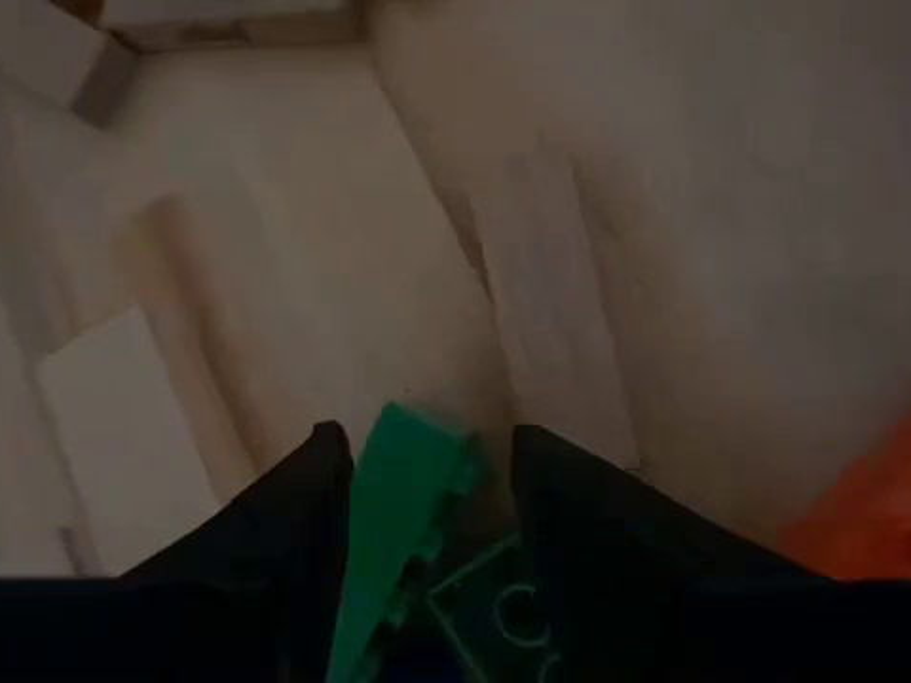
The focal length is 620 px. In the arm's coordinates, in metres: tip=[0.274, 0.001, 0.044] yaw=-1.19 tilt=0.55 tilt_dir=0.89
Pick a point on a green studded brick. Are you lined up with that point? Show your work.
Green studded brick: at (410, 498)
Going straight down, the gripper lands at: (463, 449)
Error right in the picture ≈ -0.012 m
Error up in the picture ≈ -0.010 m
Picture right, in the arm's axes = (cos(yaw), sin(yaw)) = (cos(-1.19), sin(-1.19)) = (0.372, -0.928)
Picture up, in the arm's axes = (-sin(yaw), cos(yaw)) = (0.928, 0.372)
Move = error right × picture right + error up × picture up = -0.012 × (0.372, -0.928) + (-0.010) × (0.928, 0.372) = (-0.014, 0.007) m
New position = tip + move = (0.274, 0.001) + (-0.014, 0.007) = (0.260, 0.008) m
Length of the move = √((-0.014)² + 0.007²) = 0.016 m
Lined up (within 0.02 m)? 0.016 < 0.02, so yes
